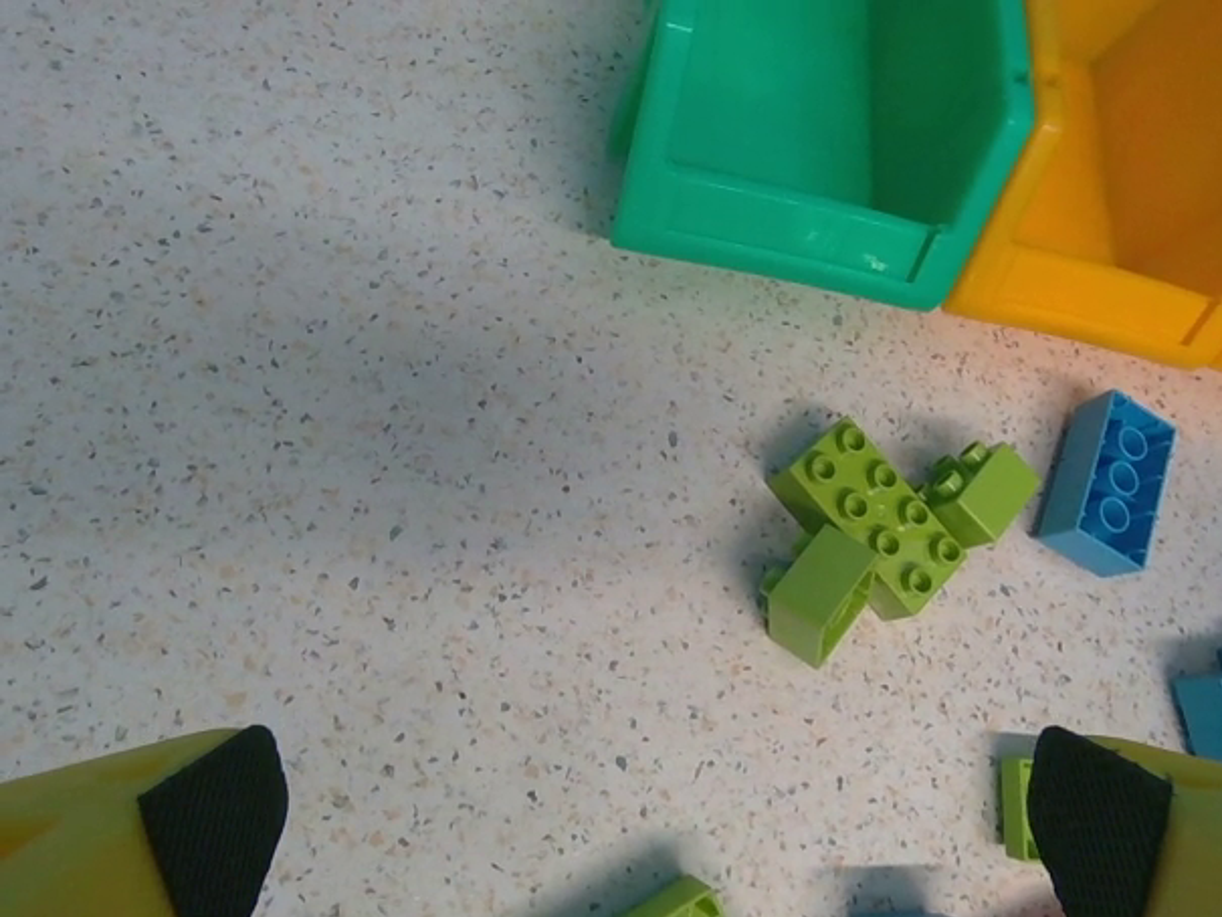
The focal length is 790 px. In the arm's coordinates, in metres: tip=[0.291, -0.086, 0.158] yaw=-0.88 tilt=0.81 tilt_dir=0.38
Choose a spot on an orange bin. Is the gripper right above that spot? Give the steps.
Orange bin: at (1132, 182)
Going straight down, the gripper lands at: (506, 739)
Offset right in the image ≈ 0.261 m
Offset up in the image ≈ 0.236 m
Image right, in the arm's axes = (cos(yaw), sin(yaw)) = (cos(-0.88), sin(-0.88)) = (0.637, -0.771)
Image up, in the arm's axes = (-sin(yaw), cos(yaw)) = (0.771, 0.637)
Move = offset right × image right + offset up × image up = 0.261 × (0.637, -0.771) + 0.236 × (0.771, 0.637) = (0.348, -0.051) m
Target = tip + move = (0.291, -0.086) + (0.348, -0.051) = (0.639, -0.137) m
Length of the move = √(0.348² + (-0.051)²) = 0.352 m
Lined up (within 0.02 m)? 0.352 ≥ 0.02, so no
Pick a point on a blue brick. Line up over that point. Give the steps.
Blue brick: at (1107, 479)
Going straight down, the gripper lands at: (506, 739)
Offset right in the image ≈ 0.212 m
Offset up in the image ≈ 0.091 m
Image right, in the arm's axes = (cos(yaw), sin(yaw)) = (cos(-0.88), sin(-0.88)) = (0.637, -0.771)
Image up, in the arm's axes = (-sin(yaw), cos(yaw)) = (0.771, 0.637)
Move = offset right × image right + offset up × image up = 0.212 × (0.637, -0.771) + 0.091 × (0.771, 0.637) = (0.205, -0.105) m
Target = tip + move = (0.291, -0.086) + (0.205, -0.105) = (0.496, -0.191) m
Length of the move = √(0.205² + (-0.105)²) = 0.230 m
Lined up before moving (within 0.02 m)? 0.230 ≥ 0.02, so no
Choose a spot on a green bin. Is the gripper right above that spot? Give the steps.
Green bin: at (810, 122)
Going straight down, the gripper lands at: (506, 739)
Offset right in the image ≈ 0.109 m
Offset up in the image ≈ 0.238 m
Image right, in the arm's axes = (cos(yaw), sin(yaw)) = (cos(-0.88), sin(-0.88)) = (0.637, -0.771)
Image up, in the arm's axes = (-sin(yaw), cos(yaw)) = (0.771, 0.637)
Move = offset right × image right + offset up × image up = 0.109 × (0.637, -0.771) + 0.238 × (0.771, 0.637) = (0.253, 0.068) m
Target = tip + move = (0.291, -0.086) + (0.253, 0.068) = (0.544, -0.018) m
Length of the move = √(0.253² + 0.068²) = 0.262 m
Lined up (within 0.02 m)? 0.262 ≥ 0.02, so no
